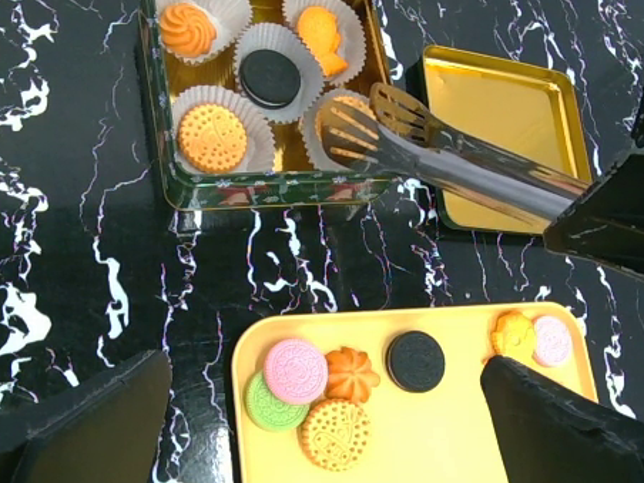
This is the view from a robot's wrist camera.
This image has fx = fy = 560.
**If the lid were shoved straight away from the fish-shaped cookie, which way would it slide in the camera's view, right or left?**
right

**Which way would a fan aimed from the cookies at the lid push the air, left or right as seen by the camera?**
right

